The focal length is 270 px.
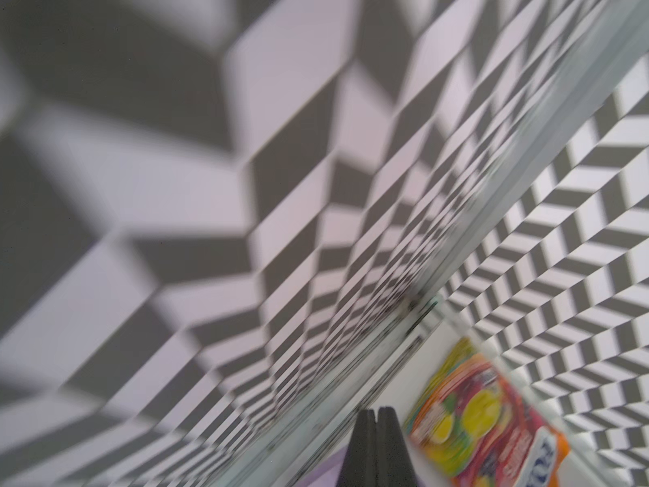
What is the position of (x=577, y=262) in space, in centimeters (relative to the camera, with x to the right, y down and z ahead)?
(25.5, 1.7, 24.5)

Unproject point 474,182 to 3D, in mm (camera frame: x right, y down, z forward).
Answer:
(139, -52, 237)

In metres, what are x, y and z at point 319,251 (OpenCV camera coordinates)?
(-0.001, 0.004, 0.123)

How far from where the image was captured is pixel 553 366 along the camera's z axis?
0.305 metres

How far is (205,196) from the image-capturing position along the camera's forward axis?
6.5cm

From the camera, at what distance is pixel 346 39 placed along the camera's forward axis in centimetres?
6.2

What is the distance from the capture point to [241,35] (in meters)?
0.050

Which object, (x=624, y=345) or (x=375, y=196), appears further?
(x=624, y=345)

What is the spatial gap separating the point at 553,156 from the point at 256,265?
276 mm

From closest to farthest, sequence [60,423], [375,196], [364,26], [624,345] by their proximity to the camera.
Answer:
1. [364,26]
2. [60,423]
3. [375,196]
4. [624,345]

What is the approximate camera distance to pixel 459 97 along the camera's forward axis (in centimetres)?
11.8

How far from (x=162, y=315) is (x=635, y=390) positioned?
0.424 metres

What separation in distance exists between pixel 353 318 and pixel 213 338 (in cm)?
16.8

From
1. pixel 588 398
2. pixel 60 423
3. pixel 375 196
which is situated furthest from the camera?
pixel 588 398

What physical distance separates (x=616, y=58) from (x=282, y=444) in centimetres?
42.0

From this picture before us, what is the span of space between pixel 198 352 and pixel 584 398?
427mm

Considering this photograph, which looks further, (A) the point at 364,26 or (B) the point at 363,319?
(B) the point at 363,319

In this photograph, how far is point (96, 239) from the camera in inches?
2.23

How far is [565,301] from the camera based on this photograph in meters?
0.267

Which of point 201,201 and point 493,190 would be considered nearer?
point 201,201

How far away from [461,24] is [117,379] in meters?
0.149

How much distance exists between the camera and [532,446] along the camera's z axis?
25.2 centimetres

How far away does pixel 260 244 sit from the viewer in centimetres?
9.2
